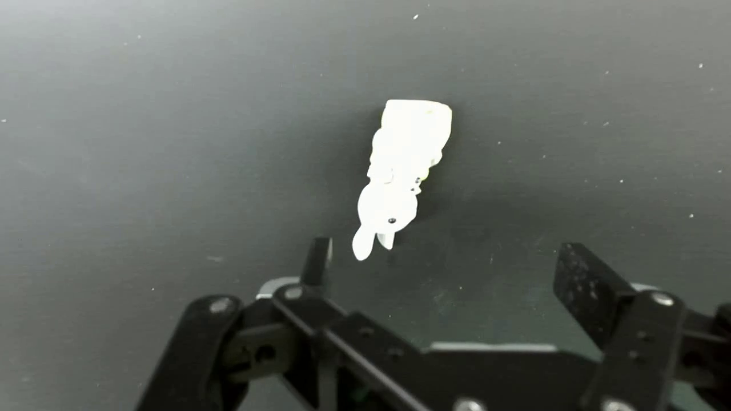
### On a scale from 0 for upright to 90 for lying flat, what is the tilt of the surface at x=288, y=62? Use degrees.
90

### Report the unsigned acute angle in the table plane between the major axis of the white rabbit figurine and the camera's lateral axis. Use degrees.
72

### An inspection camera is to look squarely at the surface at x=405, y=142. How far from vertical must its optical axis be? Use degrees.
27

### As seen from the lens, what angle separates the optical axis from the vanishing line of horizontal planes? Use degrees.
64

